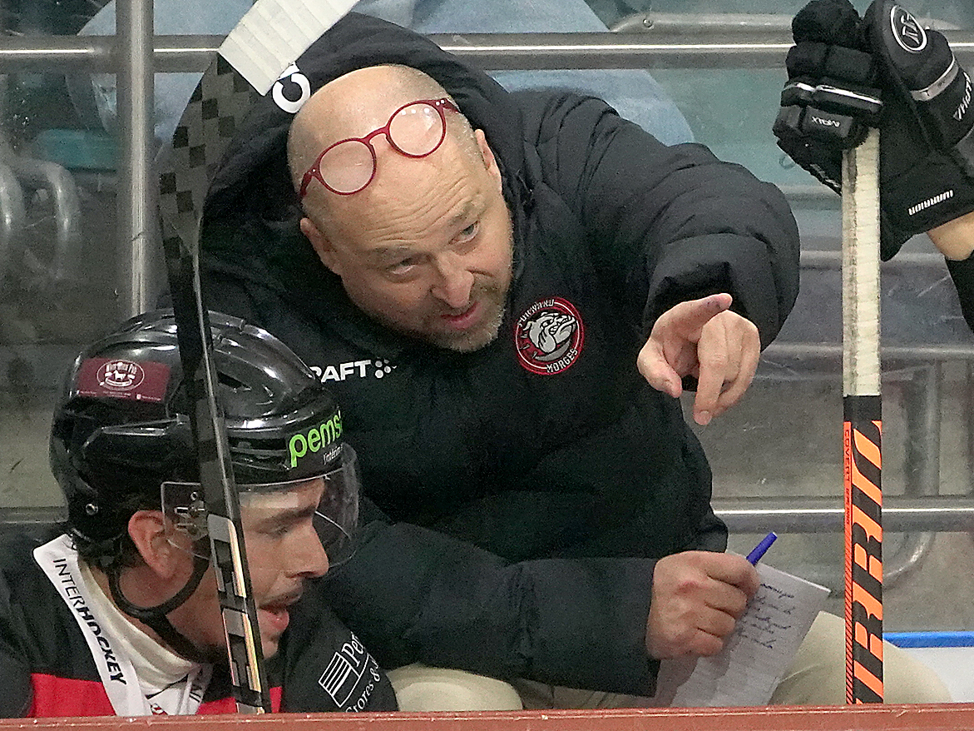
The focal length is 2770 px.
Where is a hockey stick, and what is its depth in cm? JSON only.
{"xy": [180, 254], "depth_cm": 208.1}
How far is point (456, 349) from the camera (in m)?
2.851
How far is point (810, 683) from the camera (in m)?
2.982
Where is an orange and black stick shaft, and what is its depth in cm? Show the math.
Pixel: (862, 427)
Edges: (862, 140), (862, 703)
Span in pixels = 703 - 140 = 563 px
Real span ≈ 46.8 cm
Depth = focal length · real span / span in pixels = 2770 · 46.8 / 563 = 230.3 cm
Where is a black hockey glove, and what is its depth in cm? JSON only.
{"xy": [903, 109], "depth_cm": 252.9}
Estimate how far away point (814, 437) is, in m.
3.236
